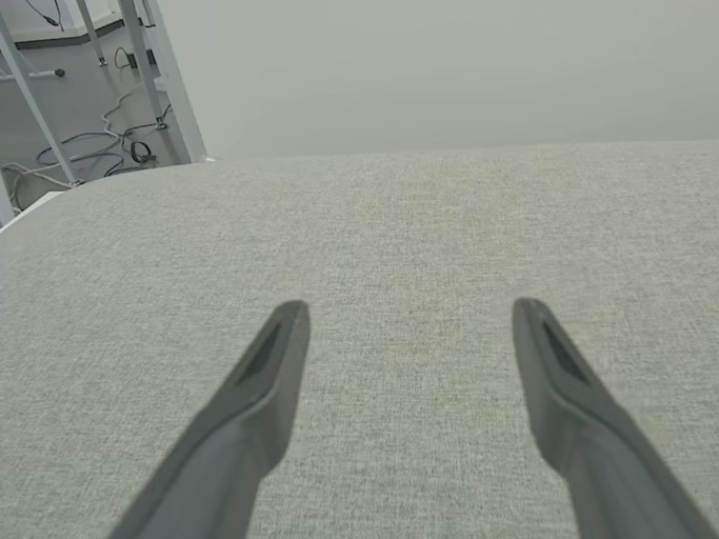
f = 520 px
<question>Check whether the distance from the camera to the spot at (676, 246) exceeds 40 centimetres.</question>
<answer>no</answer>
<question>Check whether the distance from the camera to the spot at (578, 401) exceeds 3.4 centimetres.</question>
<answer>yes</answer>
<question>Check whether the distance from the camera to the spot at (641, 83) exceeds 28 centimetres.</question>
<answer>yes</answer>
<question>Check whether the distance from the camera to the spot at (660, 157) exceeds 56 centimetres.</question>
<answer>no</answer>
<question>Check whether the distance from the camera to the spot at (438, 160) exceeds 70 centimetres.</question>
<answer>no</answer>
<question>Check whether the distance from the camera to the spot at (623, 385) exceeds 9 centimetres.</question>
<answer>yes</answer>
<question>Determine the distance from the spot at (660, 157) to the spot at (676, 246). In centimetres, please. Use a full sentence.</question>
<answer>From the spot at (660, 157) to the spot at (676, 246) it is 13.3 centimetres.</answer>
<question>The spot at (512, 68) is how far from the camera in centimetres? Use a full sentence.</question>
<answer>From the lens, the spot at (512, 68) is about 59.0 centimetres away.</answer>
